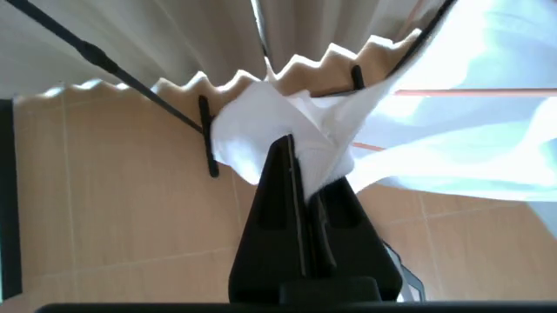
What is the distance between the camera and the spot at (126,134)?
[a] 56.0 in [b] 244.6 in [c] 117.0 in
a

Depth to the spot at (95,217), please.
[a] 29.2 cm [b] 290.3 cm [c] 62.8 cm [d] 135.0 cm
d

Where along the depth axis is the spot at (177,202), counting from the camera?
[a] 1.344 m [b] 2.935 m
a

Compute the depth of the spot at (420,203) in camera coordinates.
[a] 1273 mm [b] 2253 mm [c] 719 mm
a

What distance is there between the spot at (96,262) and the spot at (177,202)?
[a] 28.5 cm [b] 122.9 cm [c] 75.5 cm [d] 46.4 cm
d

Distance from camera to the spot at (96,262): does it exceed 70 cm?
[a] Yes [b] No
a

